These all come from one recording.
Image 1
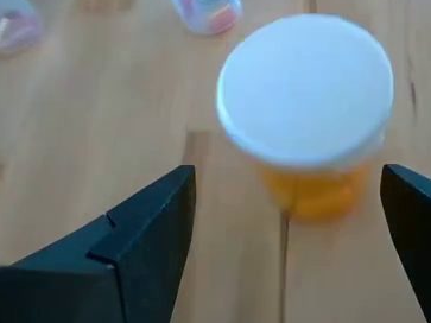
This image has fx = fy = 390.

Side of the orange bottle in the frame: right.
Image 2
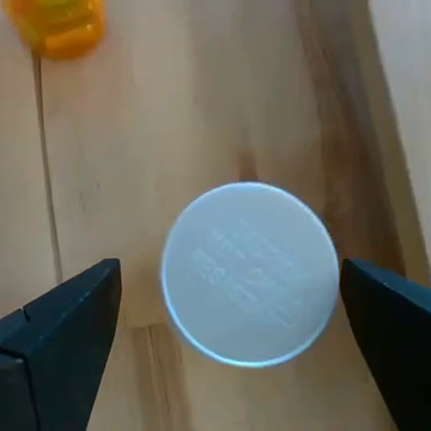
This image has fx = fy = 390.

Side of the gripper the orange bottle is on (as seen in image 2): left
